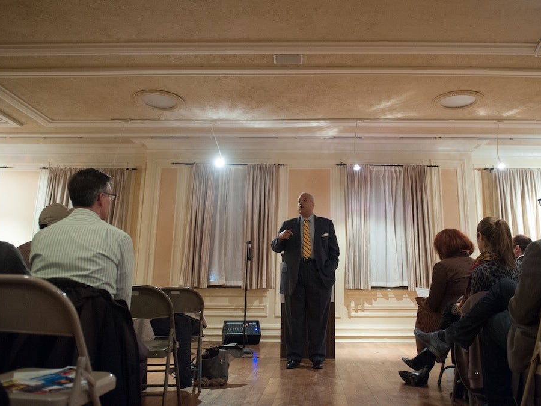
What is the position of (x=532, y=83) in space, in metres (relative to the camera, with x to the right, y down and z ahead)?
(2.82, -1.29, 4.20)

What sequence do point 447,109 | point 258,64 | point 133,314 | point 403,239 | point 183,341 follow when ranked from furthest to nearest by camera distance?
point 403,239
point 447,109
point 258,64
point 183,341
point 133,314

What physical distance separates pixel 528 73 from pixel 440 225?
8.99 feet

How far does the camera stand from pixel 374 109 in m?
5.10

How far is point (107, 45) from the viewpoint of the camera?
12.8 ft

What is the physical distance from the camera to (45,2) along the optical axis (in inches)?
131

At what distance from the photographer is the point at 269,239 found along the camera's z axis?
616 cm

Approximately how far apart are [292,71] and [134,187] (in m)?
3.93

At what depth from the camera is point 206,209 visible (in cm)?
638

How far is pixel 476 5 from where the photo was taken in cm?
307

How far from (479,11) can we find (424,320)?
2.48m

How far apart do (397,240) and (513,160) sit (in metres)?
2.58

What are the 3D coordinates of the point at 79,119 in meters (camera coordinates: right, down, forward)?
(-2.60, -1.15, 5.90)

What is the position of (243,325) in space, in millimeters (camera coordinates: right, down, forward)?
(-361, 1647, 5605)

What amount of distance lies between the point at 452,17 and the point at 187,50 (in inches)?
92.5

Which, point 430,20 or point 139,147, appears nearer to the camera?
point 430,20

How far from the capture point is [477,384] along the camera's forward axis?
2.08 metres

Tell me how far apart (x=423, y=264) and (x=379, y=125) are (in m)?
2.14

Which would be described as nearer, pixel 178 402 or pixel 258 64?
pixel 178 402

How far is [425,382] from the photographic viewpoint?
10.0ft

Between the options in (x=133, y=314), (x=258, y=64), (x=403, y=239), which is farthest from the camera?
(x=403, y=239)

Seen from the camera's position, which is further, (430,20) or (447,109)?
(447,109)

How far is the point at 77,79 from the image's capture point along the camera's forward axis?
15.2ft
